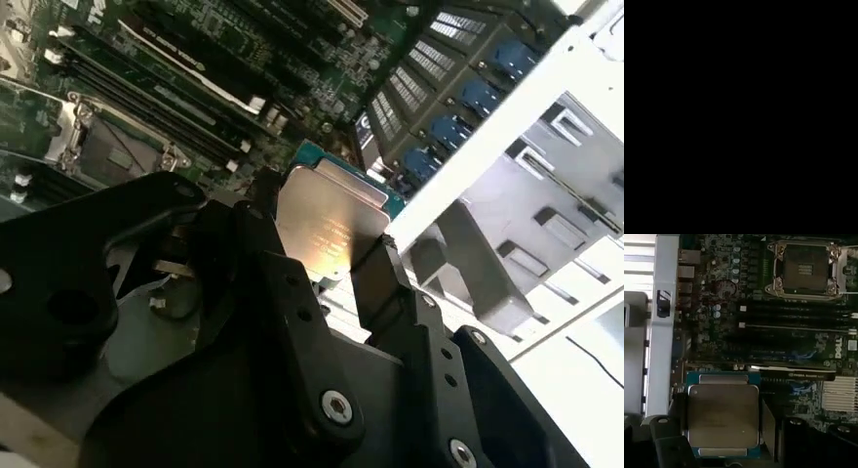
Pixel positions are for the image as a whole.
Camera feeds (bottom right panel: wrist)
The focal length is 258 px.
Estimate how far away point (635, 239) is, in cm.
36.3
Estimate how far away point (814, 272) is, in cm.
33.3
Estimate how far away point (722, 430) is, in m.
0.15
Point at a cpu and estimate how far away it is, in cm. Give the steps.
Position in the image: (721, 415)
Endpoints: (723, 371), (723, 456)
Size in the image = 456 - 371 = 85 px
Actual size ≈ 5.1 cm
Distance from the camera = focal length × actual size / size in the image = 258 × 5.1 / 85 = 15.5 cm
